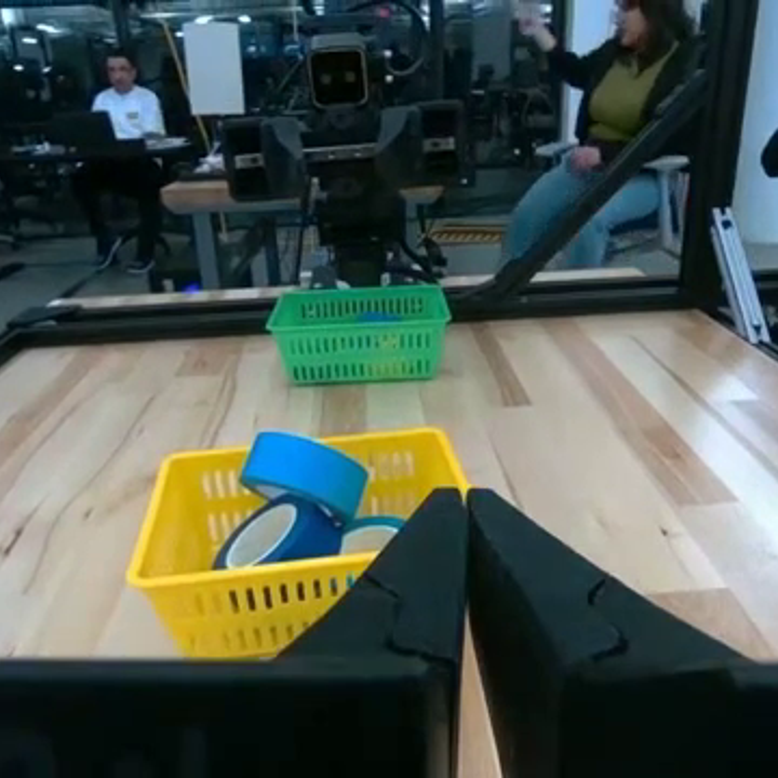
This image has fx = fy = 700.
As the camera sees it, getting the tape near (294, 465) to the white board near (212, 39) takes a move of 497 mm to the left, 1061 mm up and 1682 mm forward.
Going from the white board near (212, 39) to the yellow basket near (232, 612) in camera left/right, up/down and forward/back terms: 475 mm to the right, 1120 mm down and 1717 mm back.
